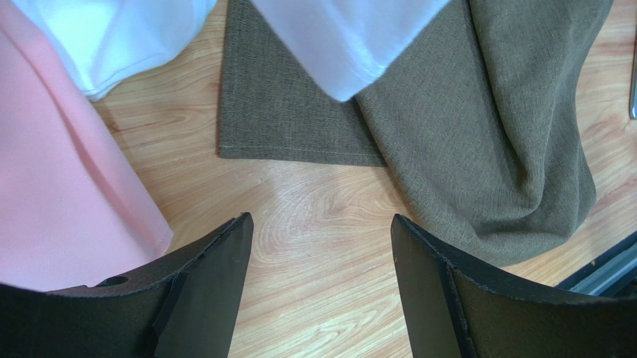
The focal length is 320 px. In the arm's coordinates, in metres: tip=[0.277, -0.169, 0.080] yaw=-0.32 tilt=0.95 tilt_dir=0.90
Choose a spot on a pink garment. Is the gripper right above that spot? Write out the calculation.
Pink garment: at (85, 229)
Going straight down, the gripper lands at: (274, 209)
Gap right in the image ≈ -0.099 m
Gap up in the image ≈ -0.004 m
Image right, in the arm's axes = (cos(yaw), sin(yaw)) = (cos(-0.32), sin(-0.32)) = (0.949, -0.315)
Image up, in the arm's axes = (-sin(yaw), cos(yaw)) = (0.315, 0.949)
Move = gap right * image right + gap up * image up = -0.099 * (0.949, -0.315) + (-0.004) * (0.315, 0.949) = (-0.095, 0.027) m
New position = tip + move = (0.277, -0.169) + (-0.095, 0.027) = (0.182, -0.142) m
Distance to move = sqrt((-0.095)^2 + 0.027^2) = 0.099 m
Lined up (within 0.02 m)? 0.099 >= 0.02, so no
